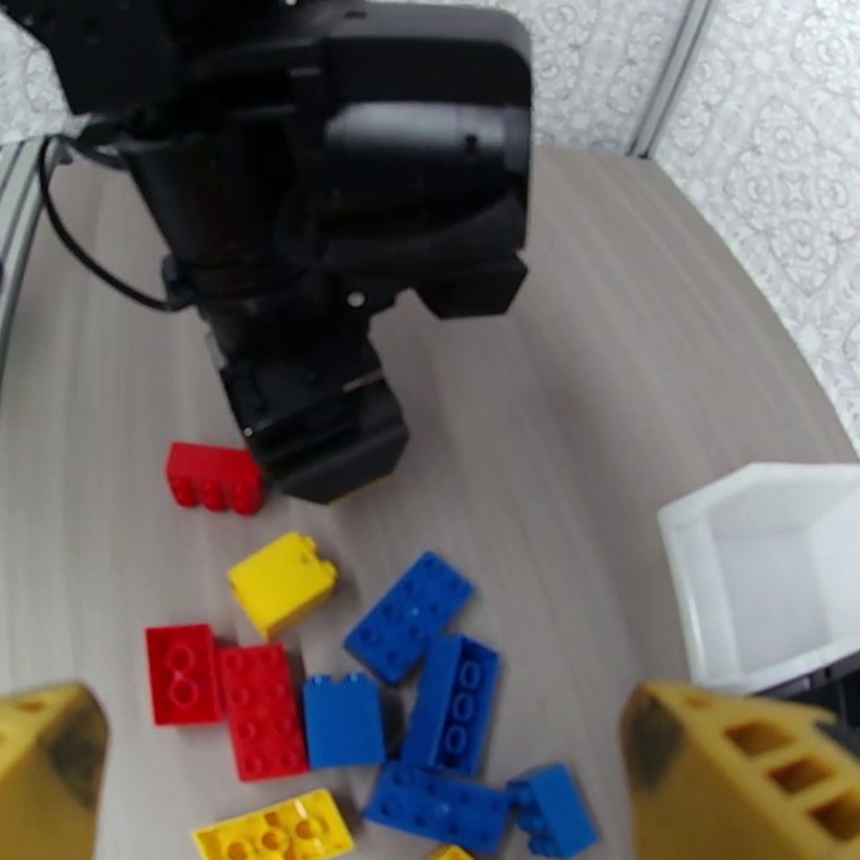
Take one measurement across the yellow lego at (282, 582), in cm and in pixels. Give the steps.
Actual size ≈ 4.2 cm
Opposite edges: (243, 609), (320, 558)
Size in pixels = √((320 − 243)² + (609 − 558)²) = 92 px
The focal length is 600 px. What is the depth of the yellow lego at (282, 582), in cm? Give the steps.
Distance = focal length × actual size / size in pixels = 600 × 4.2 / 92 = 27.4 cm
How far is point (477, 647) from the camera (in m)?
0.265
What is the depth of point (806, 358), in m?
0.496
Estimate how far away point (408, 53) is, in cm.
11.5
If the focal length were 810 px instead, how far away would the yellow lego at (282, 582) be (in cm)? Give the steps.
Distance = focal length × actual size / size in pixels = 810 × 4.2 / 92 = 37.0 cm
